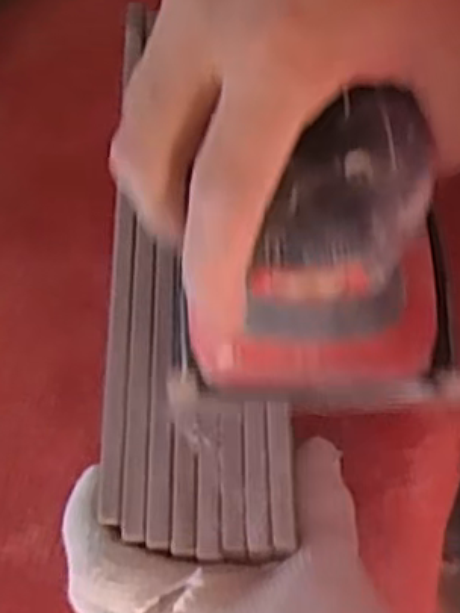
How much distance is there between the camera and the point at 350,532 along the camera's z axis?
0.34 metres

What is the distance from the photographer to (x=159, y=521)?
0.33 metres

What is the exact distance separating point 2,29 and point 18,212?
0.15 meters

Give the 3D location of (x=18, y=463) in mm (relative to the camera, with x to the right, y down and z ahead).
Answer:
(-111, 81, 471)

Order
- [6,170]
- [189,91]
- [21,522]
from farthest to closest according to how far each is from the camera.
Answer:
[6,170], [21,522], [189,91]

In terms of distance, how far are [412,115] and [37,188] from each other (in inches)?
13.84

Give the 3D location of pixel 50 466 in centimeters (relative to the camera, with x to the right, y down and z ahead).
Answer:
(-9.5, 8.3, 47.0)

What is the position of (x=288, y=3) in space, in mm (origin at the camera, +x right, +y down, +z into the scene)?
(15, -78, 214)

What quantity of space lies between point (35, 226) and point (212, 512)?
26.9cm

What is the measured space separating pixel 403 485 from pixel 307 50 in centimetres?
29.7

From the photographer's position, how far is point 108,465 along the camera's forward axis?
34.3 cm

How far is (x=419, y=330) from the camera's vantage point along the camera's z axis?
306mm

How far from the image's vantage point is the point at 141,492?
1.109ft

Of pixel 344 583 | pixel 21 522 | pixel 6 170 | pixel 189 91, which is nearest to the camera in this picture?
pixel 189 91

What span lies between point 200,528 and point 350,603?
0.194 feet

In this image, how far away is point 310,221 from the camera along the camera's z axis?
0.24 metres

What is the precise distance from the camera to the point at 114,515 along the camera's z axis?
0.34 metres

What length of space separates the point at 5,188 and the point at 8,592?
24.3cm

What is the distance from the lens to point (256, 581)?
327 millimetres

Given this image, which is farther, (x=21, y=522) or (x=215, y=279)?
(x=21, y=522)

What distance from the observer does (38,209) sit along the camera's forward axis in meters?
0.55
